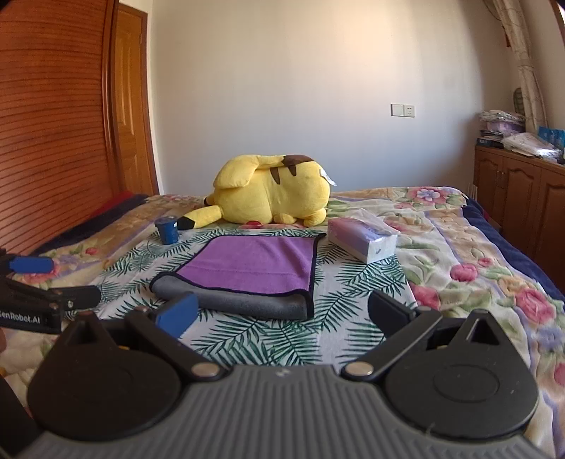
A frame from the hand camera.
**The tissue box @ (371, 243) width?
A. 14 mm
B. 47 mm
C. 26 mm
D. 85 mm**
D. 85 mm

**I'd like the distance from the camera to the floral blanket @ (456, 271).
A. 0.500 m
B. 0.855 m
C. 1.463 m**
A. 0.500 m

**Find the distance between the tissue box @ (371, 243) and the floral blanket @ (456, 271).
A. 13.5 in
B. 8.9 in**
B. 8.9 in

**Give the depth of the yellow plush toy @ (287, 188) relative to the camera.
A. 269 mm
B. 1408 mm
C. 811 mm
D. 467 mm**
C. 811 mm

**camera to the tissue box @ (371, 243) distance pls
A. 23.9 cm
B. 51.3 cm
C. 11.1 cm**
B. 51.3 cm

